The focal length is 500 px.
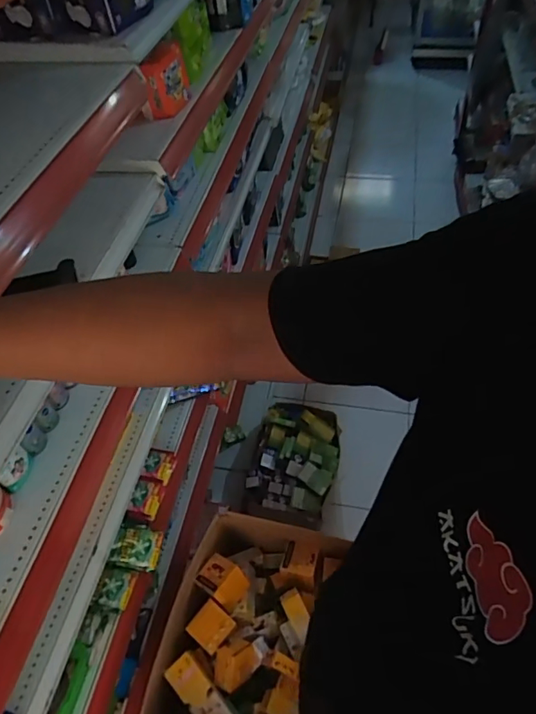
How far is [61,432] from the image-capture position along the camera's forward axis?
0.709m

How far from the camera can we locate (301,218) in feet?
8.128

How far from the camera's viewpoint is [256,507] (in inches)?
56.59

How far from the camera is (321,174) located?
267.6cm

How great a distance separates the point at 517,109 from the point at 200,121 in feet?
4.547

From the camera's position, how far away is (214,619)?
0.967m

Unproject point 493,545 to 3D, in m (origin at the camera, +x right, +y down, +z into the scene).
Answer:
(0.124, 0.104, 0.277)

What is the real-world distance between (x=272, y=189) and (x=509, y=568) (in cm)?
176.6

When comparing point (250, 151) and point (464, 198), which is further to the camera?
point (464, 198)

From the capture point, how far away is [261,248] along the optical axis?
5.969 ft

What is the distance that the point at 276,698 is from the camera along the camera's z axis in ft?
2.912

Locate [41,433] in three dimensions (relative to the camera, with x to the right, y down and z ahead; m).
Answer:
(-0.317, 0.107, 0.704)

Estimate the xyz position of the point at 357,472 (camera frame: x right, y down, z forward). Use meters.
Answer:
(0.297, 0.385, 1.671)

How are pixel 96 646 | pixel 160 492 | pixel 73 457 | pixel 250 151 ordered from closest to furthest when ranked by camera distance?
pixel 73 457
pixel 96 646
pixel 160 492
pixel 250 151

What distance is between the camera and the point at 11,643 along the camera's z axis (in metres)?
0.569

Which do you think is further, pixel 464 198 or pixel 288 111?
pixel 464 198

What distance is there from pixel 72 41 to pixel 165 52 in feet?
0.611

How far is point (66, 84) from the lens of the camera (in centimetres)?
75.2

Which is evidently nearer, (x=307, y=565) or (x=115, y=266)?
(x=115, y=266)

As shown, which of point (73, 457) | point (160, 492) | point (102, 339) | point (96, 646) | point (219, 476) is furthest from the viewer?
point (219, 476)

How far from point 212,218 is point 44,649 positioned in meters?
0.937

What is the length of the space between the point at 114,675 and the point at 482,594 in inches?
35.62

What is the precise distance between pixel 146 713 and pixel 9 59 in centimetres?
105.7
